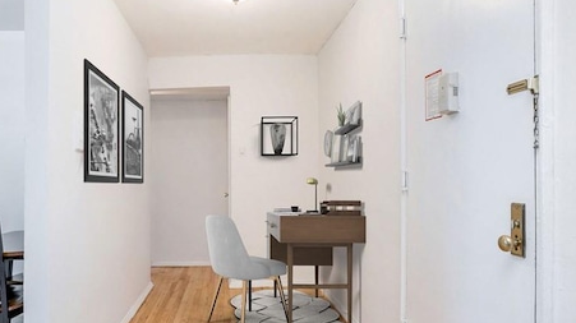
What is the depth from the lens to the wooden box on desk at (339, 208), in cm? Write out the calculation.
Edges: (319, 207), (363, 207)
Actual size across the view ≈ 32.2 cm
Size in the image = 363 - 319 = 44 px
Focal length ≈ 420 px
Distance from the camera = focal length * actual size / size in the image = 420 * 32.2 / 44 = 307.4 cm
